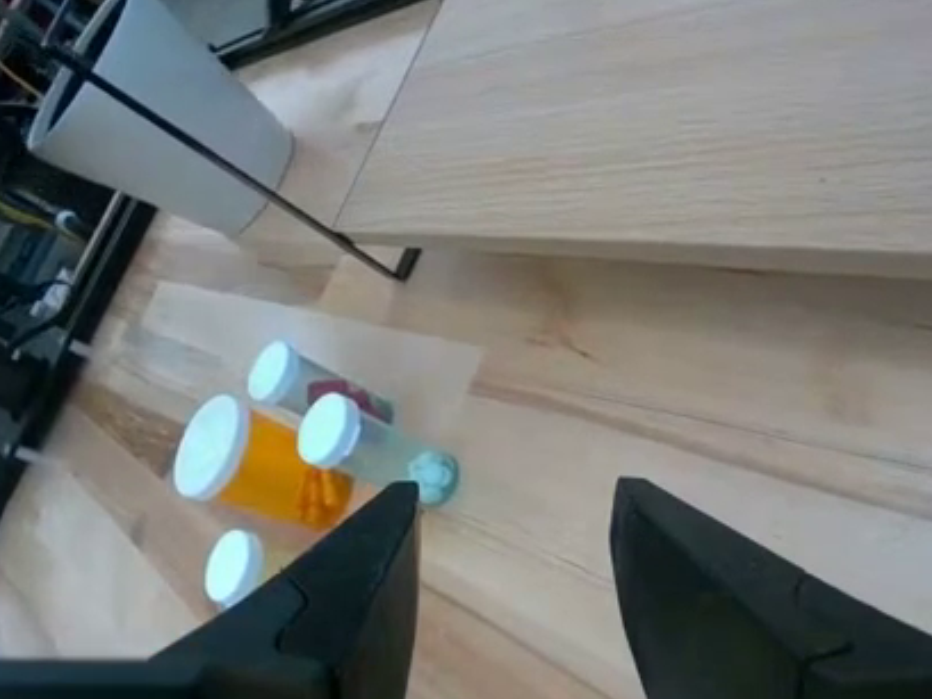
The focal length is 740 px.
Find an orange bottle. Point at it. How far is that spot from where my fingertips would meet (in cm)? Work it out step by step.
Where the fingertips would meet: pixel (519, 512), depth ≈ 10.9 cm
Orange bottle: pixel (240, 465), depth ≈ 29.1 cm
Ahead = object depth - fingertip depth = 29.1 - 10.9 = 18.2 cm
Right of the fingertips ≈ -9.2 cm
Down from the fingertips ≈ 1.3 cm
Straight-line distance = √(ahead² + right² + down²) = √(18.2² + (-9.2)² + 1.3²) = 20.4 cm
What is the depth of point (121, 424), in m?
0.554
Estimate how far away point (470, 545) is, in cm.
27.2
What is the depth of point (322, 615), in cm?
6.6
